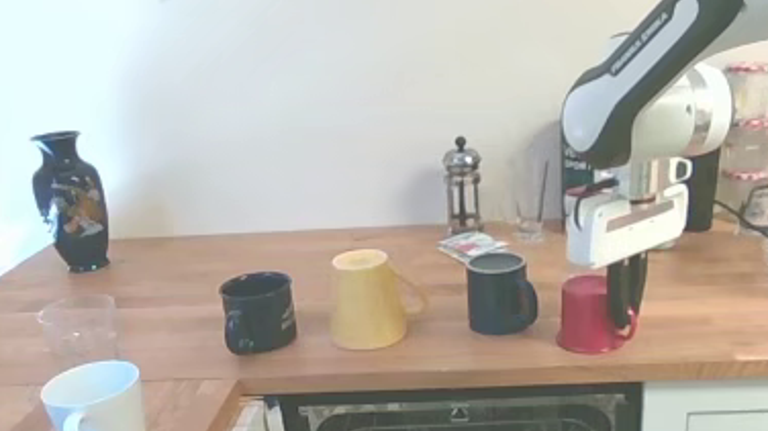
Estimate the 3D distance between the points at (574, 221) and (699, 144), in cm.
15.7
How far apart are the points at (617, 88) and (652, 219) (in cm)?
26.2
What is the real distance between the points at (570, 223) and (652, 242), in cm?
13.1
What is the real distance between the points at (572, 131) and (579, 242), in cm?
14.9
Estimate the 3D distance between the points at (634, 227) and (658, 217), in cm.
5.0
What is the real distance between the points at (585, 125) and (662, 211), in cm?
24.8
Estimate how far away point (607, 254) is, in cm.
93.7
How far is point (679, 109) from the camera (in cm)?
80.0
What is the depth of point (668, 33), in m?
0.693
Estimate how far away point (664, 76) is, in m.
0.712
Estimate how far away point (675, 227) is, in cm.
102.0
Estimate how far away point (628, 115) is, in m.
0.761
